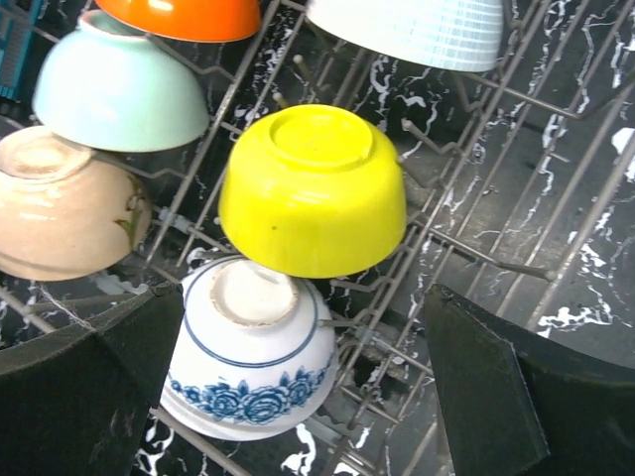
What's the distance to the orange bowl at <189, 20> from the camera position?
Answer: 276 mm
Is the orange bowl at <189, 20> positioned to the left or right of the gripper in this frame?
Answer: left
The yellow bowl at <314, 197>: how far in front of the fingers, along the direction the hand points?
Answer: 67 mm
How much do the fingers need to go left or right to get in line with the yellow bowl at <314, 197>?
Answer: 5 mm to the right
